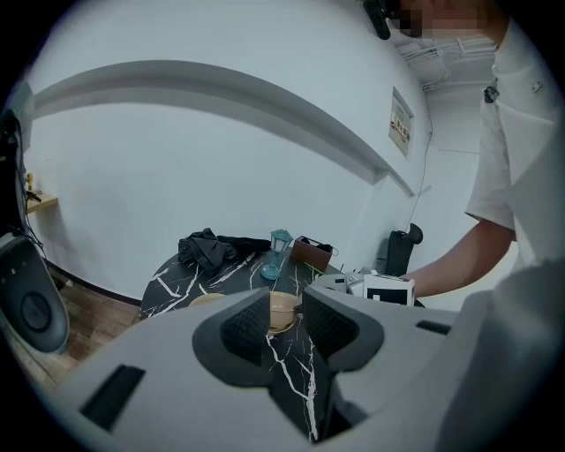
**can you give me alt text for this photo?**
fisheye view from a gripper over a dark marbled table with a lantern, a box and dark fabric, and a person in a white shirt at the right.

**For the log: distance between the dark cloth @ [211, 247] and the spot at pixel [342, 223]? No need to be exact.**
925 millimeters

**Distance between the brown box @ [312, 252] and the blue lantern @ [279, 252] please
No need to be exact.**
256 millimeters

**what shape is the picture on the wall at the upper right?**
rectangular

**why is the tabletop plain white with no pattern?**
it's actually black with white veins

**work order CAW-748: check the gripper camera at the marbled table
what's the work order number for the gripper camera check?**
CAW-748

